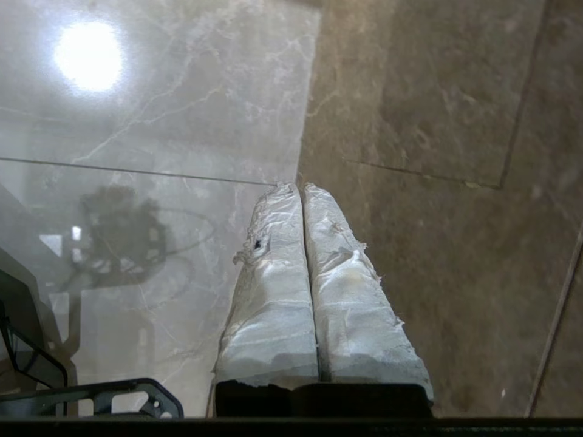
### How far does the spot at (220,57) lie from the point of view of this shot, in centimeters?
Around 68.5cm.

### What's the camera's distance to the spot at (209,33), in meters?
Around 0.666m.

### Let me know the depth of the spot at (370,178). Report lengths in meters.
Around 0.593m.

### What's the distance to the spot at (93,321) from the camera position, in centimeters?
Around 67.9cm.

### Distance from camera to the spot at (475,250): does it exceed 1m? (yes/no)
No.

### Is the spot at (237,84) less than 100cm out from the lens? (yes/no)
Yes.

